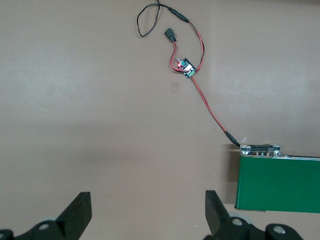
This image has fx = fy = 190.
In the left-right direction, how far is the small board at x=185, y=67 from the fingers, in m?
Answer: 0.077 to the right
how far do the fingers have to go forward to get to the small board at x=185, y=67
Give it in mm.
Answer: 404
